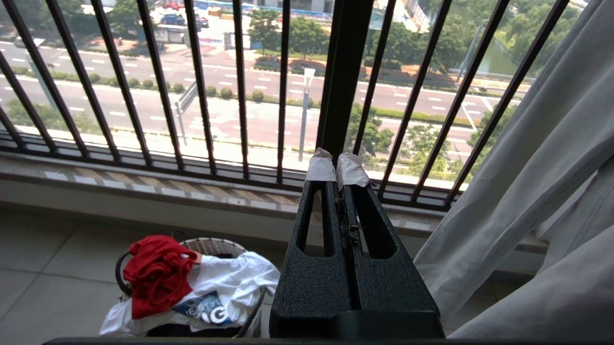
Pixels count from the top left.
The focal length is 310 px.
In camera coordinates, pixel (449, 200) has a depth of 124.9 centimetres.
